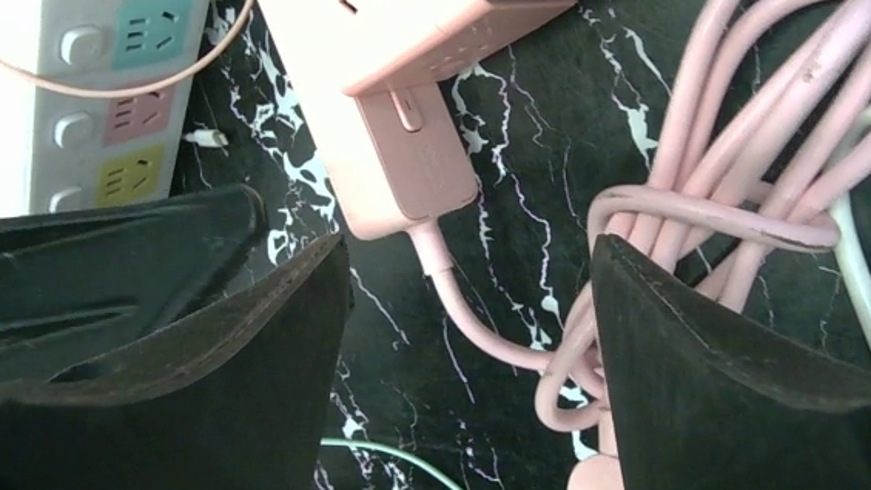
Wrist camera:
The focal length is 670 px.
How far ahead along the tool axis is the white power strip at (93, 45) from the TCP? 11.9 cm
